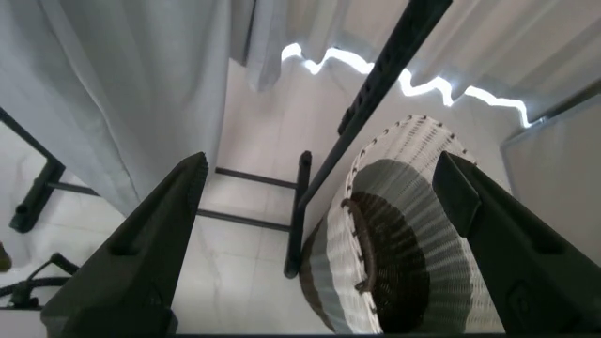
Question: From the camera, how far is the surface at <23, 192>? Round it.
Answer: 0.84m

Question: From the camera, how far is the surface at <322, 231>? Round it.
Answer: 0.69m

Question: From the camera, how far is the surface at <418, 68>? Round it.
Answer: 1.28m

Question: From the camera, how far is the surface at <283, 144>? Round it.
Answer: 1.07m

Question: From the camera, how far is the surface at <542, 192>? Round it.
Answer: 1.10m

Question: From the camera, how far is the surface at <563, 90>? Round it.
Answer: 1.22m

